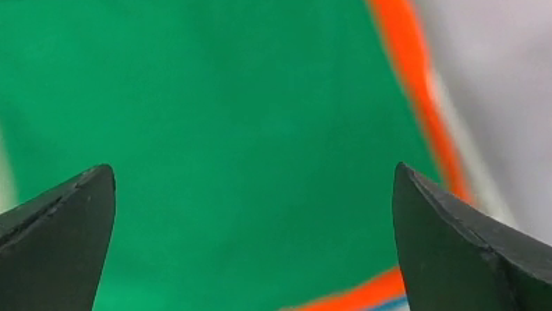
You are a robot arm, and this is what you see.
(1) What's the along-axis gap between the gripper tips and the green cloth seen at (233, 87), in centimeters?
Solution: 12.0cm
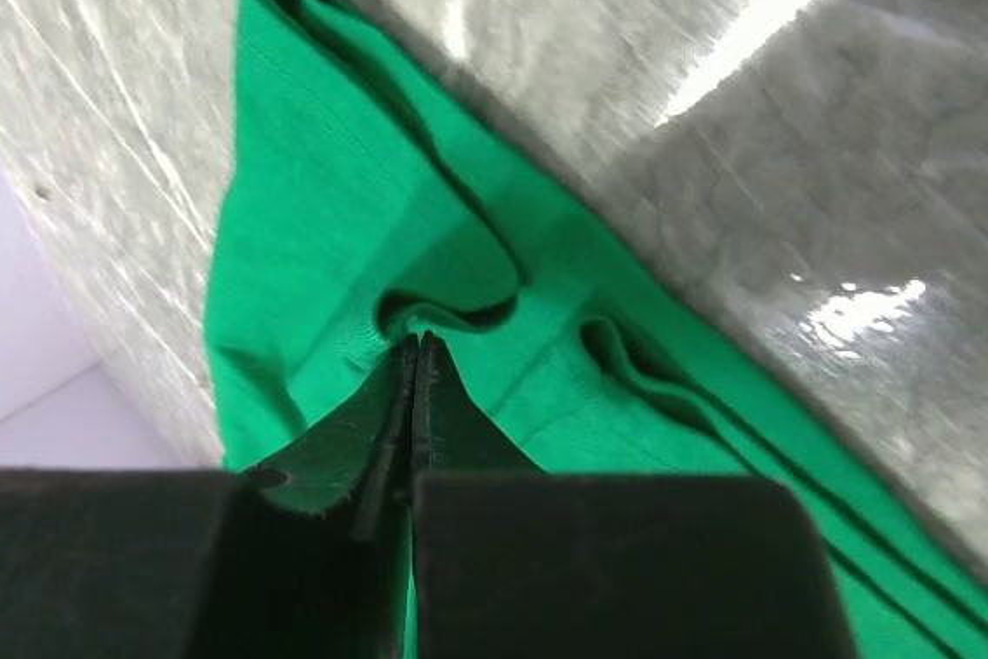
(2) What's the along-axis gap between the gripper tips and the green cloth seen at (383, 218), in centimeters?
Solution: 3.5cm
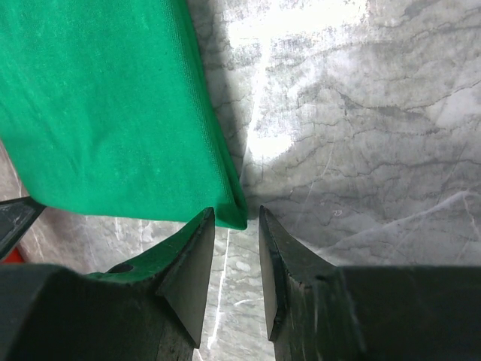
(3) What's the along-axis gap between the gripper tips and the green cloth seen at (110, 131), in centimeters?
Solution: 5.4cm
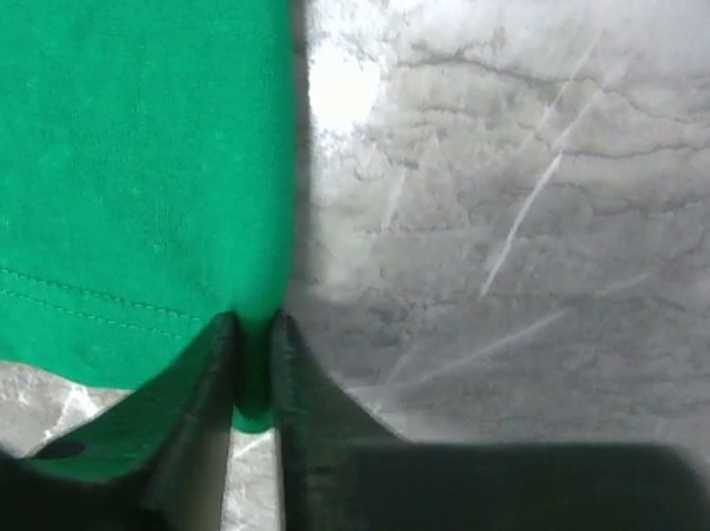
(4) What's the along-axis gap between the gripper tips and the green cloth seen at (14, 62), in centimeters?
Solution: 4.2cm
